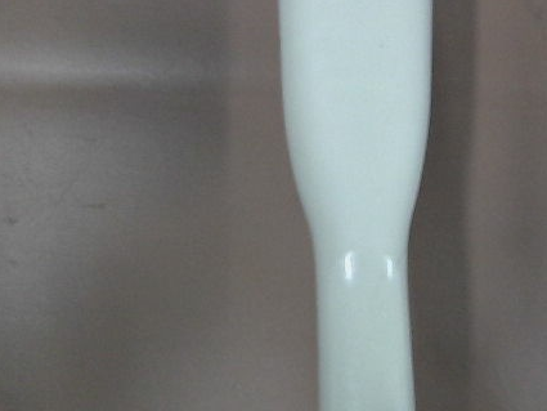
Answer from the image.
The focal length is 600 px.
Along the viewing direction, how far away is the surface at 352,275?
14.3 centimeters
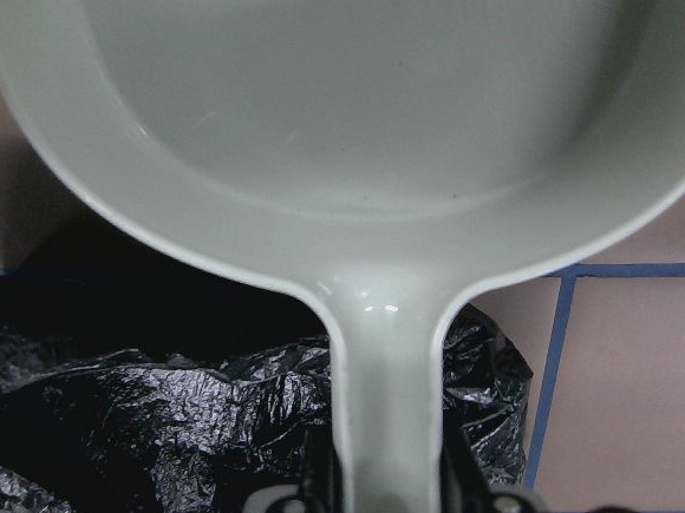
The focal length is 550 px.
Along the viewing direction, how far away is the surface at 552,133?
19.7 centimeters
